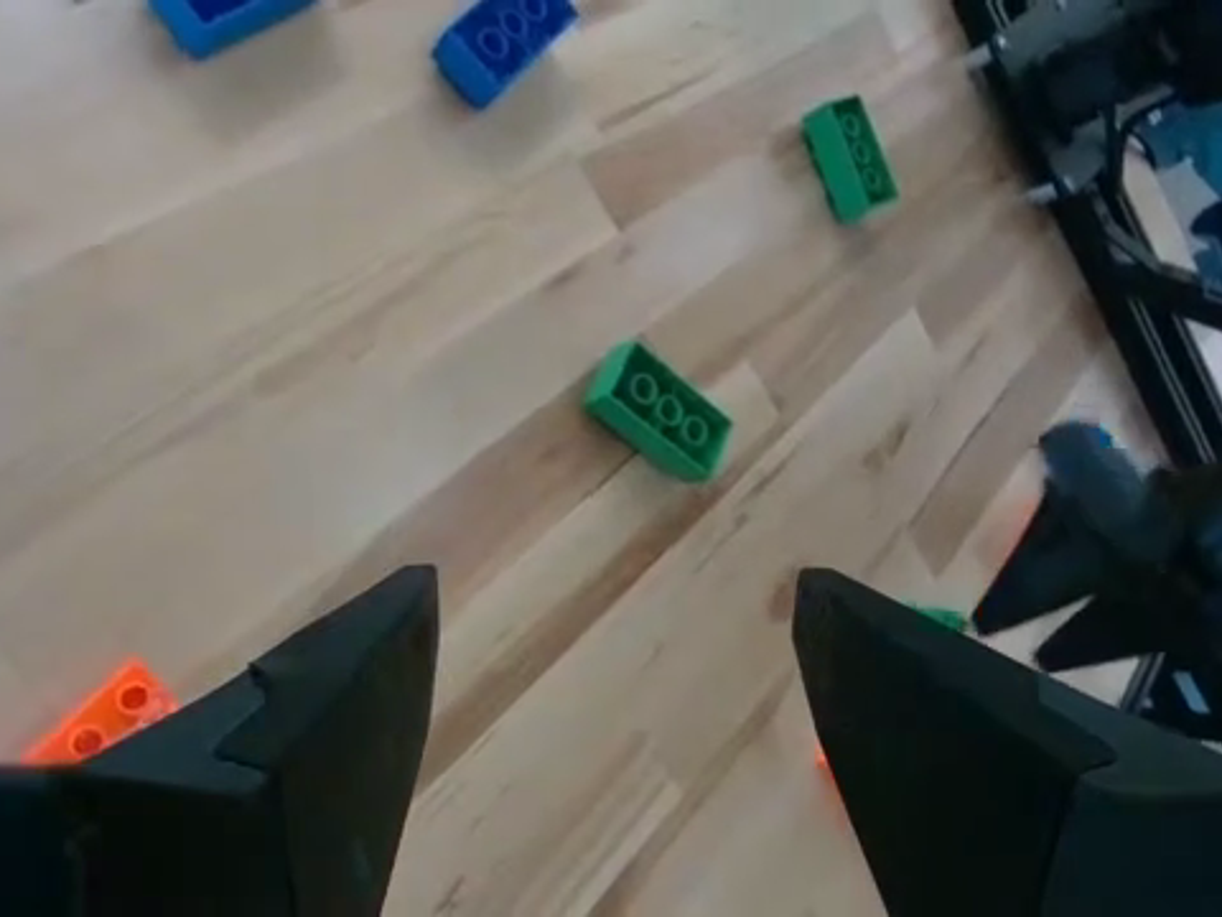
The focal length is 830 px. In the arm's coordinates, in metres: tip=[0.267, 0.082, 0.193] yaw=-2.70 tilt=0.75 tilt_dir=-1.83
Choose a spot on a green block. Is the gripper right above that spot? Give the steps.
Green block: at (647, 406)
Where the gripper would land: (277, 623)
Error right in the image ~ 0.149 m
Error up in the image ~ 0.095 m
Image right, in the arm's axes = (cos(yaw), sin(yaw)) = (cos(-2.70), sin(-2.70)) = (-0.904, -0.427)
Image up, in the arm's axes = (-sin(yaw), cos(yaw)) = (0.427, -0.904)
Move = error right * image right + error up * image up = 0.149 * (-0.904, -0.427) + 0.095 * (0.427, -0.904) = (-0.094, -0.150) m
New position = tip + move = (0.267, 0.082) + (-0.094, -0.150) = (0.173, -0.068) m
Length of the move = sqrt((-0.094)**2 + (-0.150)**2) = 0.177 m
Lined up (within 0.02 m)? 0.177 >= 0.02, so no
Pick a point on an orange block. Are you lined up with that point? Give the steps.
Orange block: at (133, 701)
Where the gripper would land: (277, 623)
Error right in the image ~ -0.046 m
Error up in the image ~ -0.024 m
Image right, in the arm's axes = (cos(yaw), sin(yaw)) = (cos(-2.70), sin(-2.70)) = (-0.904, -0.427)
Image up, in the arm's axes = (-sin(yaw), cos(yaw)) = (0.427, -0.904)
Move = error right * image right + error up * image up = -0.046 * (-0.904, -0.427) + (-0.024) * (0.427, -0.904) = (0.031, 0.041) m
New position = tip + move = (0.267, 0.082) + (0.031, 0.041) = (0.298, 0.123) m
Length of the move = sqrt(0.031**2 + 0.041**2) = 0.051 m
Lined up (within 0.02 m)? 0.051 >= 0.02, so no
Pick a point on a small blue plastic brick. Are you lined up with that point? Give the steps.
Small blue plastic brick: at (484, 62)
Where the gripper would land: (277, 623)
Error right in the image ~ 0.062 m
Error up in the image ~ 0.230 m
Image right, in the arm's axes = (cos(yaw), sin(yaw)) = (cos(-2.70), sin(-2.70)) = (-0.904, -0.427)
Image up, in the arm's axes = (-sin(yaw), cos(yaw)) = (0.427, -0.904)
Move = error right * image right + error up * image up = 0.062 * (-0.904, -0.427) + 0.230 * (0.427, -0.904) = (0.042, -0.234) m
New position = tip + move = (0.267, 0.082) + (0.042, -0.234) = (0.309, -0.152) m
Length of the move = sqrt(0.042**2 + (-0.234)**2) = 0.238 m
Lined up (within 0.02 m)? 0.238 >= 0.02, so no
